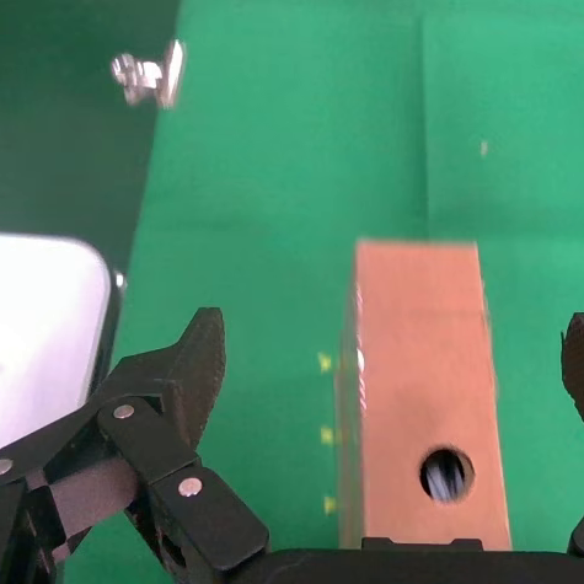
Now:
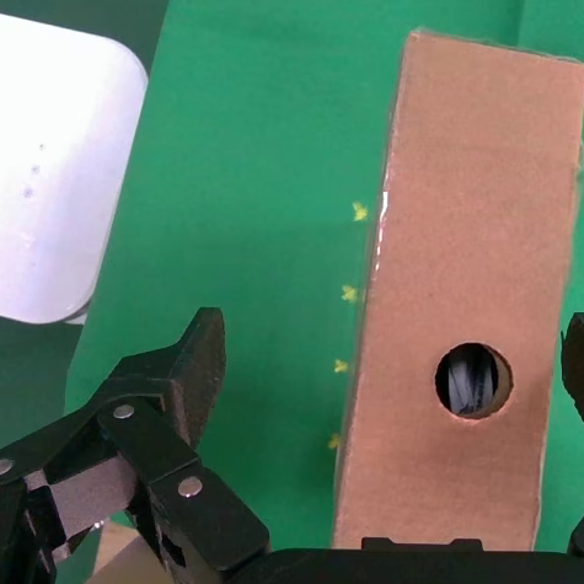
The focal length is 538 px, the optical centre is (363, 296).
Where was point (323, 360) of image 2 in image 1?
[314, 498]
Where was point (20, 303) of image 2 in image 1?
out of view
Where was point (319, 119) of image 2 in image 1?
[278, 291]
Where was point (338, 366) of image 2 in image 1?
[326, 506]
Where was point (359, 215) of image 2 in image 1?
[324, 365]
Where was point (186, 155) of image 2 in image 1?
[166, 337]
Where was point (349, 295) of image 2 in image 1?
[327, 438]
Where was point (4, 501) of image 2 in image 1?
on the gripper
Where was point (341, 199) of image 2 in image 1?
[306, 355]
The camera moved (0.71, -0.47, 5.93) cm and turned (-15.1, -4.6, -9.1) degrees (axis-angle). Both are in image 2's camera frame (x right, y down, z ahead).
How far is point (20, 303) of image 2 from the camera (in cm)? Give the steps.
Same point in image 1: out of view, so can't triangulate
Depth ≈ 86.0 cm
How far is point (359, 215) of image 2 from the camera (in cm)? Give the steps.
Same point in image 1: (324, 365)
Lens distortion: small
With the camera's turn undone = (324, 365) rotated by (15.1, 4.6, 9.1) degrees = (368, 219)
Parallax in x = 368 - 359 = 9 px, too small to triangulate
Depth ≈ 37.7 cm
